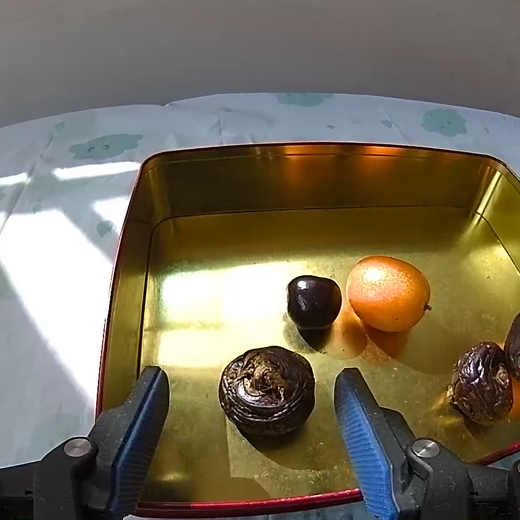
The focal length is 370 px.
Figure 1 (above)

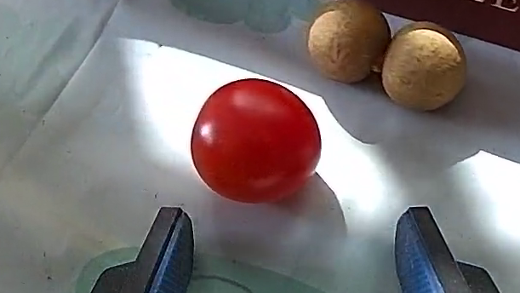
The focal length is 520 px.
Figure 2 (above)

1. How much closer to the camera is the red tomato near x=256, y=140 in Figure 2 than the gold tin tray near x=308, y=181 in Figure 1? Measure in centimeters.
10.4 centimetres
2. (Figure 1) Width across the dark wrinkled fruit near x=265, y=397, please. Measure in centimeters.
around 3.8 centimetres
